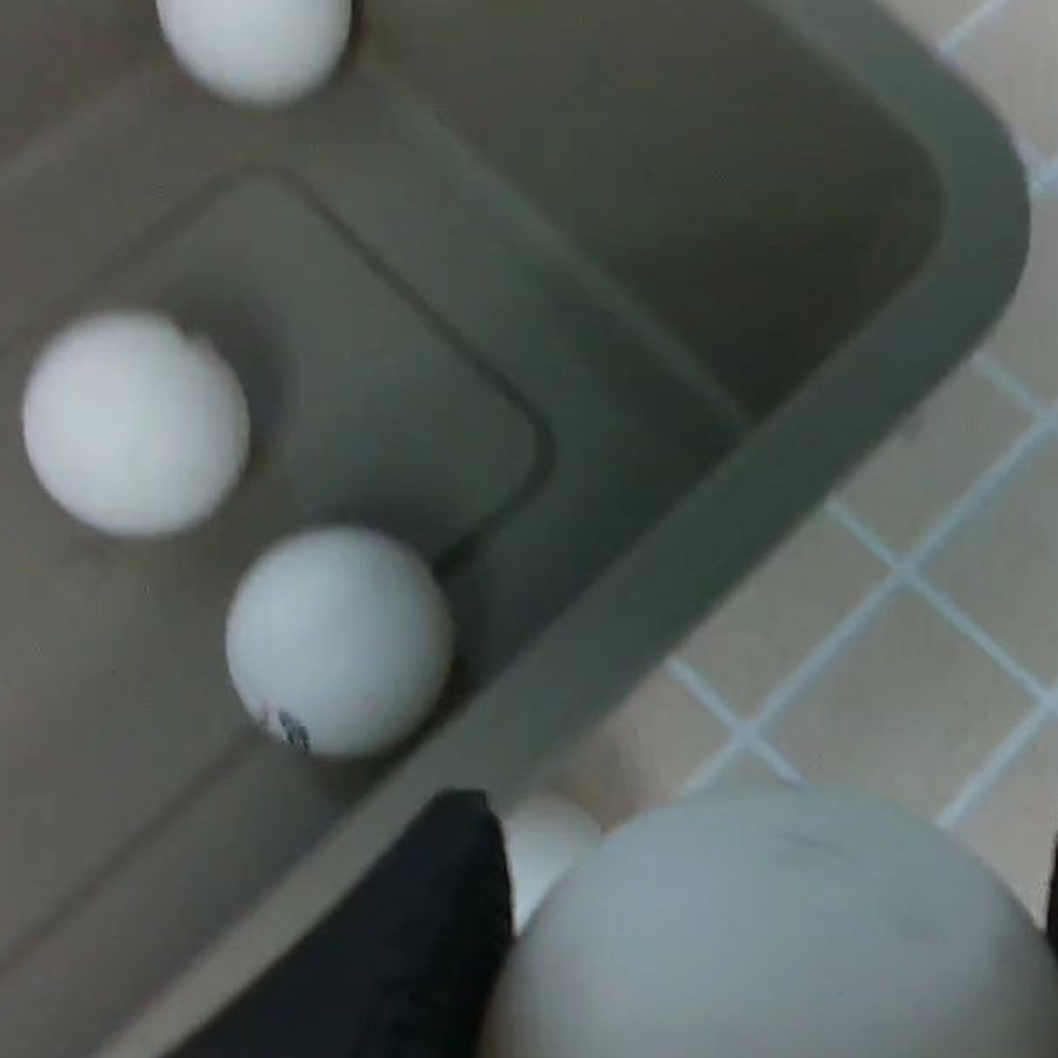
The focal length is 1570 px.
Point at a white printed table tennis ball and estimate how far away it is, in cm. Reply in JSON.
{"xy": [131, 412], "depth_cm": 29.0}
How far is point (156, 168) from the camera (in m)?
0.35
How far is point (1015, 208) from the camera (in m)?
0.25
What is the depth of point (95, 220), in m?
0.34
